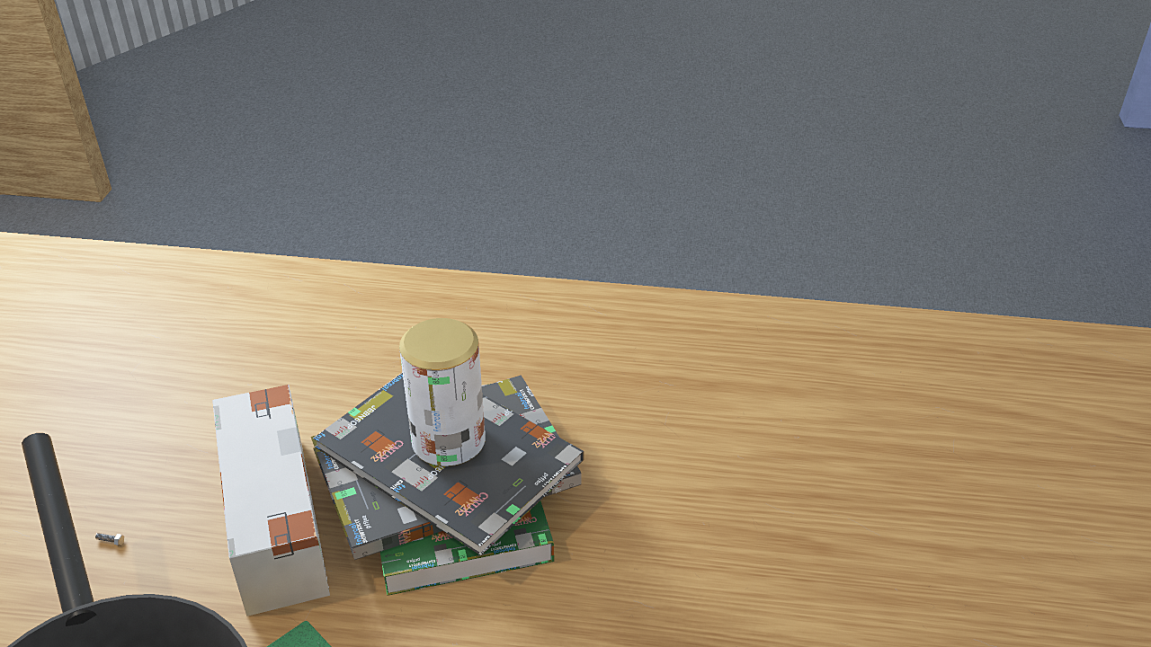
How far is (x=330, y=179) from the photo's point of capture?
10.386 ft

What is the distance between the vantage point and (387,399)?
1.056 m

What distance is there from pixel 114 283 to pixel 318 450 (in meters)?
0.430

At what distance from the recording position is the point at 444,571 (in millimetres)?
949

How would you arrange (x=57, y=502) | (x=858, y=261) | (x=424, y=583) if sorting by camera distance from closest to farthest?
(x=57, y=502) → (x=424, y=583) → (x=858, y=261)

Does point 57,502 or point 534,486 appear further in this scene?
point 534,486

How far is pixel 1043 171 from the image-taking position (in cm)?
320.3

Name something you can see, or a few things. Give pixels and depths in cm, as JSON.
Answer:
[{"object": "box", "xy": [268, 501], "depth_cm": 92.7}, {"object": "book", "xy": [458, 491], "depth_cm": 96.6}]

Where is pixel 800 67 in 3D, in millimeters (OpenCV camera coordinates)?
(748, -850, 3712)

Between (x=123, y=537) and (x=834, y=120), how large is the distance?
2.838 metres

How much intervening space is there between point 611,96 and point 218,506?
8.916ft

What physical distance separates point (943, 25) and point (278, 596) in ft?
11.983

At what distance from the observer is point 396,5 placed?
4.101 metres

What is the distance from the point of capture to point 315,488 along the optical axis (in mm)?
1041

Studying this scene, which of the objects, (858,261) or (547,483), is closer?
(547,483)

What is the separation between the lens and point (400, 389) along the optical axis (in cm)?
106.7

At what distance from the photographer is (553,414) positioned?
111.8 cm

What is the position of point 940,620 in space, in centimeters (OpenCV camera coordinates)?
(30.2, 24.7, 92.7)
